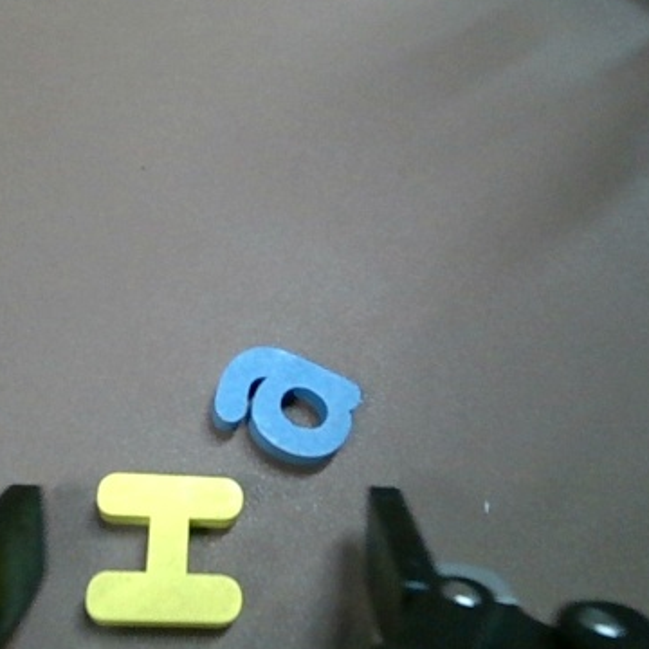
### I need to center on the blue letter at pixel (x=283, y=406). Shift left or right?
Right.

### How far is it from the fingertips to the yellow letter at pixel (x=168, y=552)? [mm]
20 millimeters.

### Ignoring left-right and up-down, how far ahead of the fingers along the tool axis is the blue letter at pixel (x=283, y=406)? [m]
0.011 meters.

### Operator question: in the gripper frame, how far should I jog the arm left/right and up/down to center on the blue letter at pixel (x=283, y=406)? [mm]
Right by 19 millimeters, up by 27 millimeters.

